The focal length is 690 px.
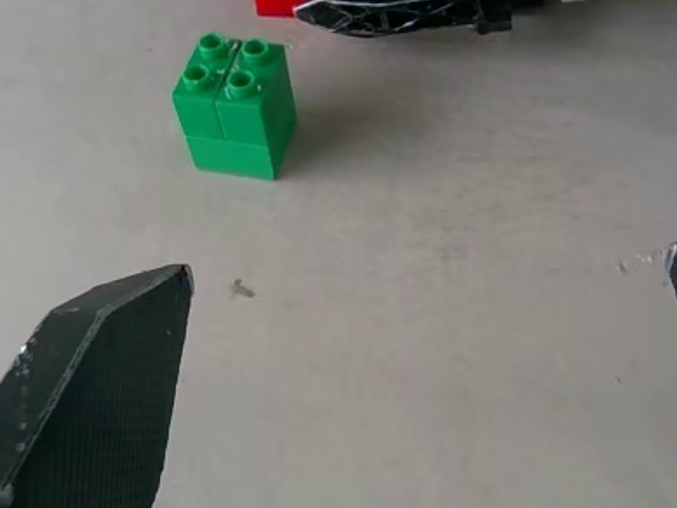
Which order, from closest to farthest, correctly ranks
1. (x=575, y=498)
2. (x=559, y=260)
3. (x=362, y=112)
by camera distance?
(x=575, y=498), (x=559, y=260), (x=362, y=112)

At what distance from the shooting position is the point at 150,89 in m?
0.29

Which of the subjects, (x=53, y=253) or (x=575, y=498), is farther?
(x=53, y=253)

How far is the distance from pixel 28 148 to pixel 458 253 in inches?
6.81

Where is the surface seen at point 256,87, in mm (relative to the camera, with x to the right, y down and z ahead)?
(-27, -55, 226)

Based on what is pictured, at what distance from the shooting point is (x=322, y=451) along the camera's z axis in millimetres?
195

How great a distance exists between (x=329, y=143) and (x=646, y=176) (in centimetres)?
11.7

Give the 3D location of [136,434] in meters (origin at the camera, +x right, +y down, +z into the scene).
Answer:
(-0.024, 0.021, 0.081)

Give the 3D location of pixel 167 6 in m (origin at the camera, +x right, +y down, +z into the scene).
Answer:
(-0.077, -0.112, 0.310)

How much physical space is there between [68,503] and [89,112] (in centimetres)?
24.2

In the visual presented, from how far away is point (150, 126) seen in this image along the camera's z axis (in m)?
0.28

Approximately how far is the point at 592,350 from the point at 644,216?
0.06 meters

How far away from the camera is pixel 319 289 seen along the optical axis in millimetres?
227

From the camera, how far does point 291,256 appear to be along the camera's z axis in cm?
23.5

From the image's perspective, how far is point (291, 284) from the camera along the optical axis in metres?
0.23

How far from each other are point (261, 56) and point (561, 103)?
118mm

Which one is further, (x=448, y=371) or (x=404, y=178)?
(x=404, y=178)

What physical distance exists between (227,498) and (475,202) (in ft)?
0.42

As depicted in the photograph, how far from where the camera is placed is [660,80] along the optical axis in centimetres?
26.4

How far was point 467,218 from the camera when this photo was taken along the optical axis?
238 mm

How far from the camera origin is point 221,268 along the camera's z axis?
0.769ft

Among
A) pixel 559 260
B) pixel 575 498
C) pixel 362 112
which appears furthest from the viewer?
pixel 362 112

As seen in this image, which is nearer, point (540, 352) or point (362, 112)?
point (540, 352)
